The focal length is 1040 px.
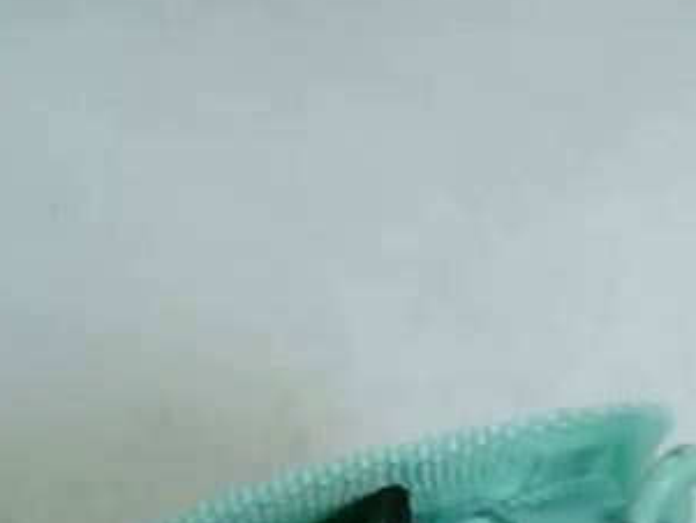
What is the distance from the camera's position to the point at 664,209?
32.5cm

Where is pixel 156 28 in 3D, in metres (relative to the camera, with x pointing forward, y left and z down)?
(0.374, 0.063, -0.077)

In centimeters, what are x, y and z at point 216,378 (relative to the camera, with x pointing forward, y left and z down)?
(31.8, 3.9, 3.5)

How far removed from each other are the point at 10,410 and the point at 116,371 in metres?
0.03

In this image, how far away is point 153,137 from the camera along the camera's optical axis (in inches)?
14.00

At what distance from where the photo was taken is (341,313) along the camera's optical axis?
1.057ft

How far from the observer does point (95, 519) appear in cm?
30.4

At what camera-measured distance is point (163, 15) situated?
376mm

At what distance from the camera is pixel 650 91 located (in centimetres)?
34.3

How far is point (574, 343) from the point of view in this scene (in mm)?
310

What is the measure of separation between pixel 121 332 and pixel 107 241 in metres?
0.03

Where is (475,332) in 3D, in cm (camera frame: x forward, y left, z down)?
(31.5, -3.8, 2.1)

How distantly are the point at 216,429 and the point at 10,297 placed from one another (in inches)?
3.09

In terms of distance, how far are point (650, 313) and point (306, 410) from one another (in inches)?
4.29

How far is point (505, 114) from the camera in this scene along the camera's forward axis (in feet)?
1.13

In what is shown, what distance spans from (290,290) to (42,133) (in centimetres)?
10.0

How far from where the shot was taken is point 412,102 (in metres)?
0.35

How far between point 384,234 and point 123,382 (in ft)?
0.30
